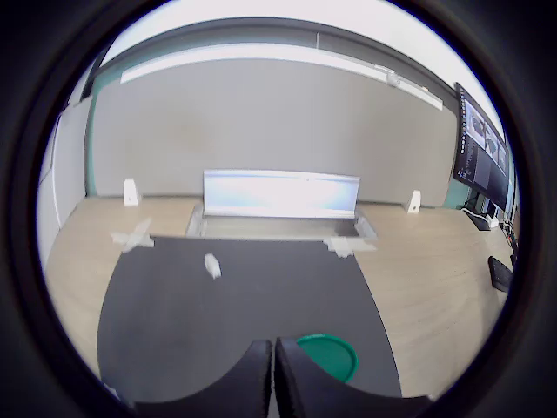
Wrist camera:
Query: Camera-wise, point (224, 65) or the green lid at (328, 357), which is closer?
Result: The green lid at (328, 357).
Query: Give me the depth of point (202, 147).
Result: 42.8 centimetres.
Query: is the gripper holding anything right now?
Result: No, nothing is visibly held in the gripper.
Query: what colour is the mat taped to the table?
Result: The mat is dark grey.
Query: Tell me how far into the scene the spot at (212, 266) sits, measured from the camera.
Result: 31.6 centimetres.
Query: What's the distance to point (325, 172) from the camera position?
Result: 48.7 centimetres.
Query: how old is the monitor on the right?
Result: Can't tell the monitor's age from a photo.
